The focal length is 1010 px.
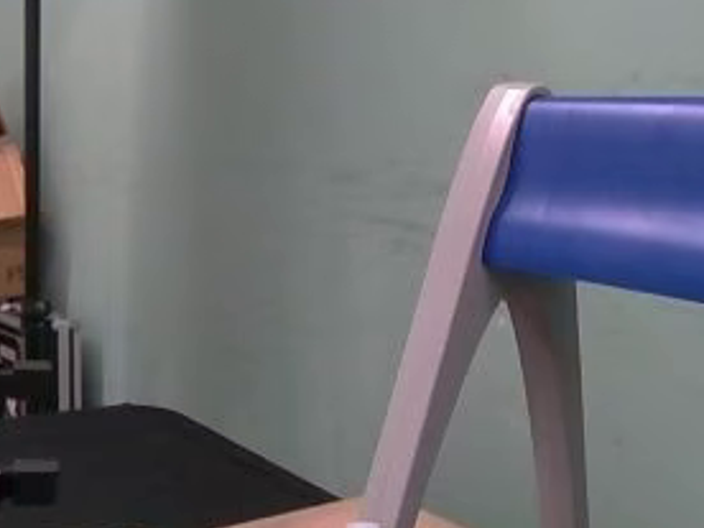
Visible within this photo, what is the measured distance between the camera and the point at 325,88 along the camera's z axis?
1.18m

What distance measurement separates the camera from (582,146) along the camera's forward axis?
365 mm

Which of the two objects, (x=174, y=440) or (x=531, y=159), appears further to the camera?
(x=174, y=440)

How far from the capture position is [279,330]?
1.29 meters

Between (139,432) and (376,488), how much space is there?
47.3cm

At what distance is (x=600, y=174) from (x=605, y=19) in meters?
0.53

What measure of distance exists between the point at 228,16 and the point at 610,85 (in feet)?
2.18

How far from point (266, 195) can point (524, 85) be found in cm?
91.7

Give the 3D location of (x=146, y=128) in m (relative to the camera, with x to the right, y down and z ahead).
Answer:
(-0.327, -0.214, 1.585)

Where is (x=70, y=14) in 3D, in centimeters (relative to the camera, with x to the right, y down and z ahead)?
(-51.4, -45.5, 181.1)

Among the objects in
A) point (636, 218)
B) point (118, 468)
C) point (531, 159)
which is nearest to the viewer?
point (636, 218)

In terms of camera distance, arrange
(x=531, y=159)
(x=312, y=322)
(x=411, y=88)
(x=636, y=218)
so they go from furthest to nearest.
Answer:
(x=312, y=322) > (x=411, y=88) > (x=531, y=159) > (x=636, y=218)

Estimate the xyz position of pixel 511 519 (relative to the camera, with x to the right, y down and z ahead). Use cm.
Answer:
(15.0, 24.2, 95.6)

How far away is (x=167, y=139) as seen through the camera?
1.53 m

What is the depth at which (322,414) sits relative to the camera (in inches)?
48.02

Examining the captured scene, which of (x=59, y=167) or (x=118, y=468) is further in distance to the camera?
(x=59, y=167)

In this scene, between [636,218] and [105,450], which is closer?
[636,218]

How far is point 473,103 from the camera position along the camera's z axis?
38.47 inches

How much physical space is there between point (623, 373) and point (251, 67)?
2.240ft

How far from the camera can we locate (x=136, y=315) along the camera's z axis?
165.7cm

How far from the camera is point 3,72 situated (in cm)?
215.3

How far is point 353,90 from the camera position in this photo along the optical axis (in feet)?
3.72

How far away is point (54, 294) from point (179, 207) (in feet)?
1.93
